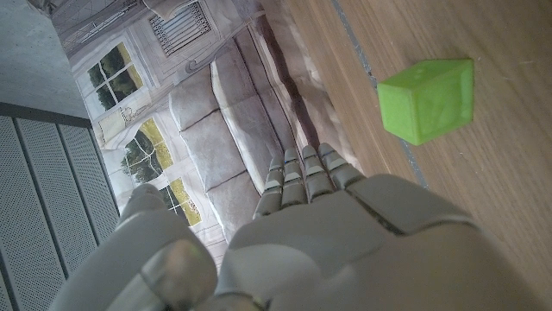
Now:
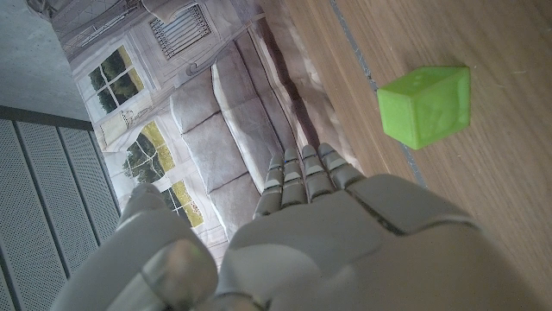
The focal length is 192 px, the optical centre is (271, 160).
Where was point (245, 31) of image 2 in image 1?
[245, 28]
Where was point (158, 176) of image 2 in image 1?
[156, 174]
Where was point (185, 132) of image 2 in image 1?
[183, 130]
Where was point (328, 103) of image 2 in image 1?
[328, 101]
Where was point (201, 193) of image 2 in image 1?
[199, 191]
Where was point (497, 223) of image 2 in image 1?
[500, 222]
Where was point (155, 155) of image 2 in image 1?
[153, 152]
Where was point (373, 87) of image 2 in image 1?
[374, 84]
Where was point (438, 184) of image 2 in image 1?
[439, 183]
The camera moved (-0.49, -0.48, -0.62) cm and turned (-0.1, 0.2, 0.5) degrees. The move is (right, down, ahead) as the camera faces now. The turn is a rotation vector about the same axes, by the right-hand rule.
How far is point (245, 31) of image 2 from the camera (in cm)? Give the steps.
Match in image 1: (245, 28)
Lens distortion: small, but non-square pixels can throw off triangulation
Estimated depth ≈ 59.3 cm
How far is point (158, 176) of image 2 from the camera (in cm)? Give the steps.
Match in image 1: (156, 174)
Lens distortion: small
Without the rotation = (156, 174) rotated by (0.1, -0.2, -0.5) degrees = (155, 175)
Parallax in x = 155 - 158 = -3 px, too small to triangulate
Estimated depth ≈ 68.4 cm
